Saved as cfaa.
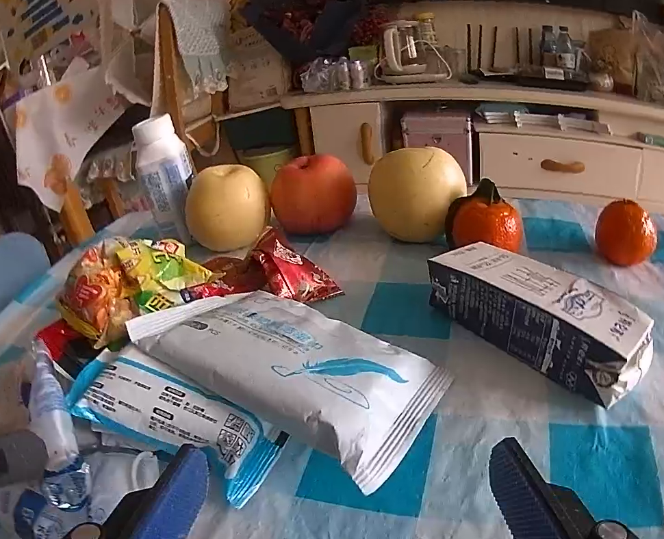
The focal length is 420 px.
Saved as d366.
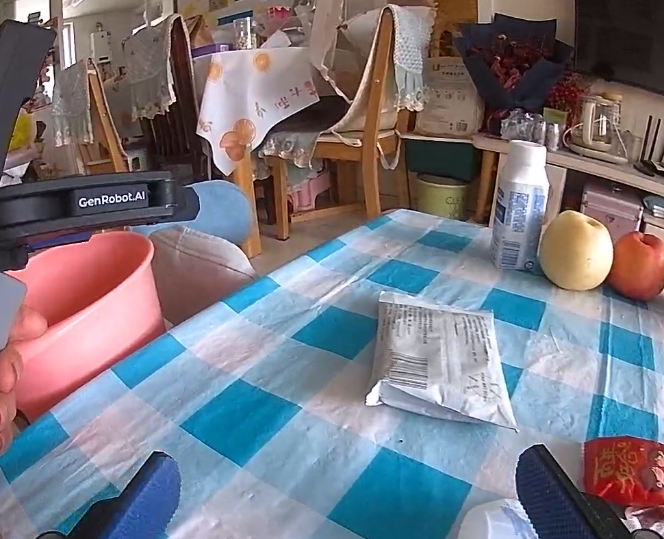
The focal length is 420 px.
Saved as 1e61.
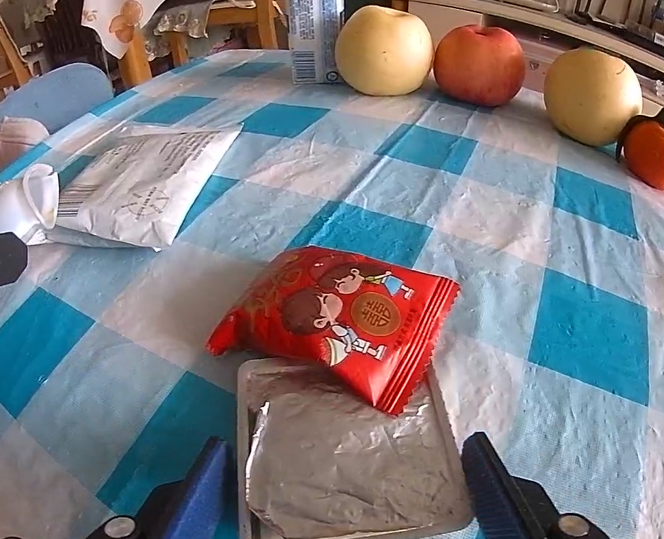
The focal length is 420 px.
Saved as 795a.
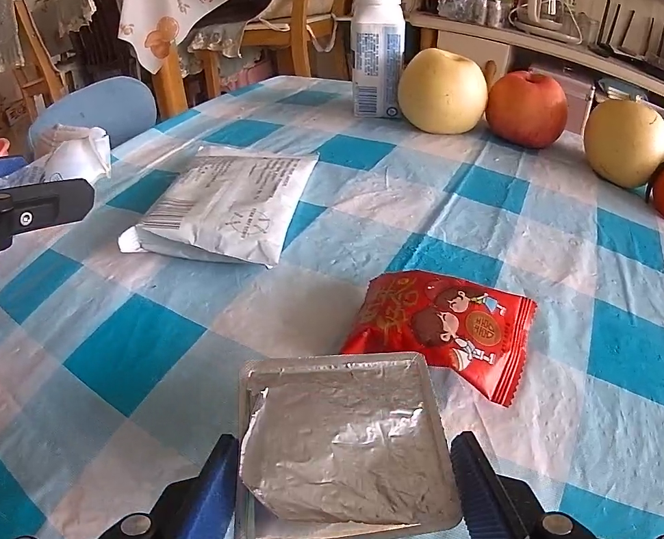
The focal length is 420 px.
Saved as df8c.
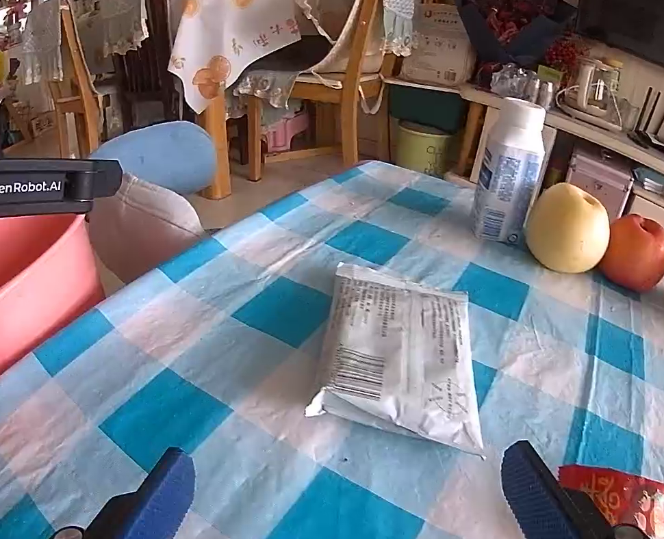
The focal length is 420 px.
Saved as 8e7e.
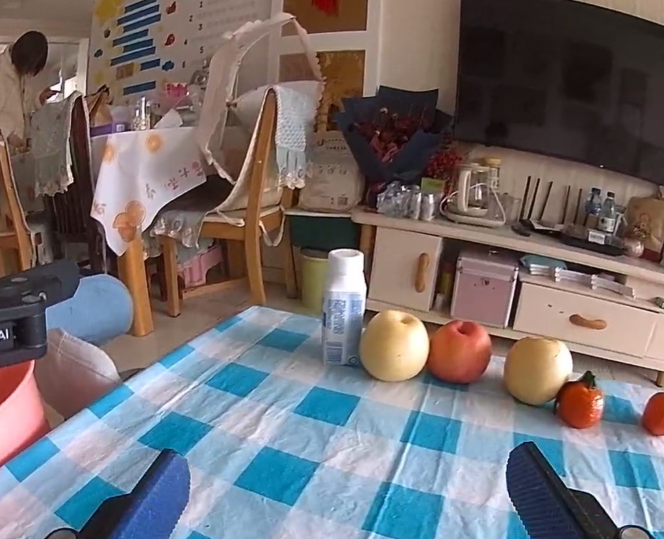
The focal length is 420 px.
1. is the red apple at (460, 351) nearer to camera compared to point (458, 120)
Yes.
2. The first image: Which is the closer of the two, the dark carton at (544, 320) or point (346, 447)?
Point (346, 447).
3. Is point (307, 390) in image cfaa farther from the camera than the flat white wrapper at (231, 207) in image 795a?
No.
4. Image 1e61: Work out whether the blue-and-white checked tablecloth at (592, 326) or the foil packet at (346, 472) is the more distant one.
The blue-and-white checked tablecloth.
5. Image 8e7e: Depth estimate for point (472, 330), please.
18.0 in.
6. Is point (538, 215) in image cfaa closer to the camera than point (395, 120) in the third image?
No.
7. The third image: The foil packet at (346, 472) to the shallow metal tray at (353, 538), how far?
0.7 in.
